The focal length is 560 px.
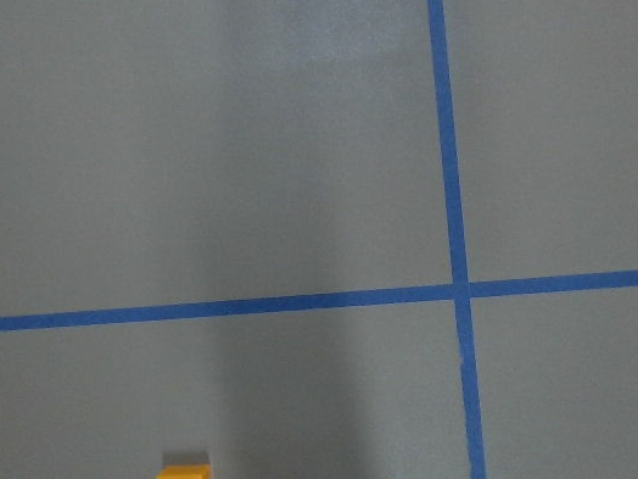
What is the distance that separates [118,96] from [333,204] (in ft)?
0.555

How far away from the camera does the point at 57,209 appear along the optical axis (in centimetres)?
39.5

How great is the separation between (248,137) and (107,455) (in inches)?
9.41

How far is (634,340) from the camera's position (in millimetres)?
354

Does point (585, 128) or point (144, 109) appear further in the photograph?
point (144, 109)

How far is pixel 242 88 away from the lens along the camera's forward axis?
382 millimetres

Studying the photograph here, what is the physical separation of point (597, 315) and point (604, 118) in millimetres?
124

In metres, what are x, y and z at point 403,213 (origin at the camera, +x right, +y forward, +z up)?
(0.055, 0.369, 0.017)

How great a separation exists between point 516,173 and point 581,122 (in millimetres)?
51

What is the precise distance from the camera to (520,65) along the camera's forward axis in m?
0.363

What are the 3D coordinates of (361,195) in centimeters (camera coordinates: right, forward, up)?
(2.8, 37.2, 2.9)

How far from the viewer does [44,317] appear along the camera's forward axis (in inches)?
15.54

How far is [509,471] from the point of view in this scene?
361 mm

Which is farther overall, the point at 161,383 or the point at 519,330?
the point at 161,383

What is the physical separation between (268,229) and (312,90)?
0.098m

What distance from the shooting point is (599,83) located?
35.7cm

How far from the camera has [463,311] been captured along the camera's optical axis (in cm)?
36.5

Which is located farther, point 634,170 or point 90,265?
point 90,265

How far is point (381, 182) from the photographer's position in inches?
14.61

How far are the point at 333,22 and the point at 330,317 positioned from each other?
19.7 centimetres

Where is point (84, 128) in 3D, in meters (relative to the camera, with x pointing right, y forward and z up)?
(-0.166, 0.393, 0.078)
